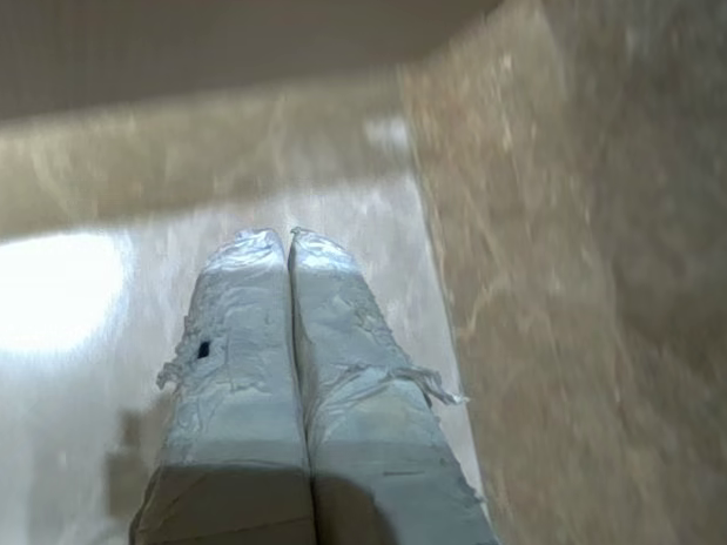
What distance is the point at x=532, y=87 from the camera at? 51 cm.
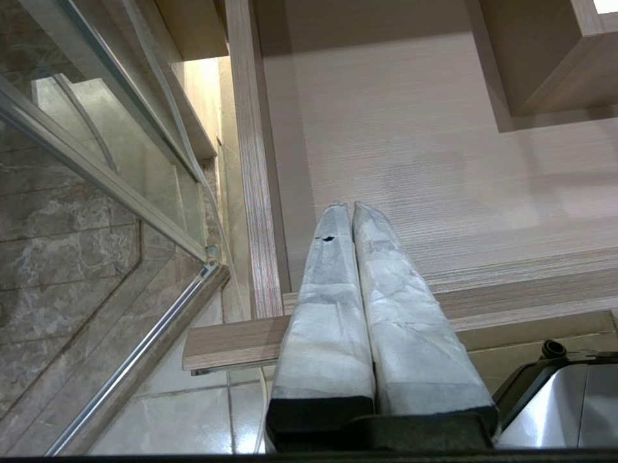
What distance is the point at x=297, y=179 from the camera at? 40 cm.
